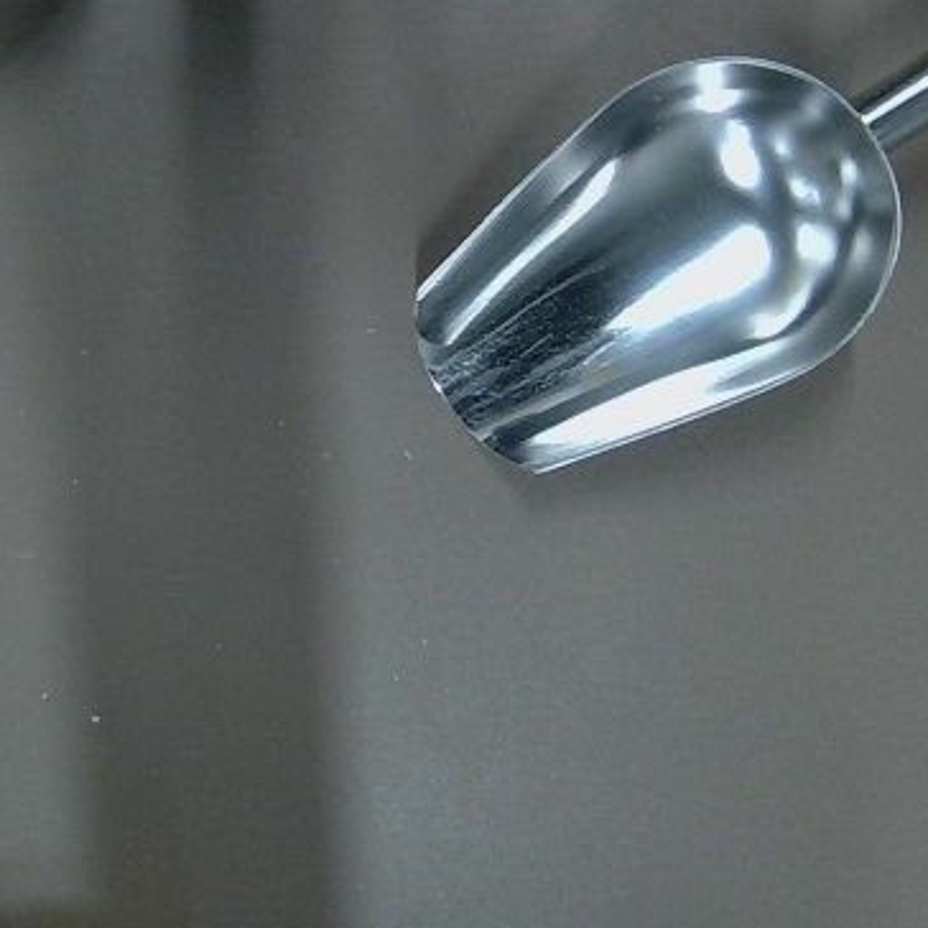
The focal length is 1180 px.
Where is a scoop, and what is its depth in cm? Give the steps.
Position in the image: (671, 263)
Edges: (747, 56), (859, 327)
Span in pixels = √((859 - 747)² + (327 - 56)²) = 293 px
Real span ≈ 8.5 cm
Depth = focal length × real span / span in pixels = 1180 × 8.5 / 293 = 34.2 cm
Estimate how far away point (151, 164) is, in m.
0.399
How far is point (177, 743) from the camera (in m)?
0.408
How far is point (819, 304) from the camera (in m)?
0.348
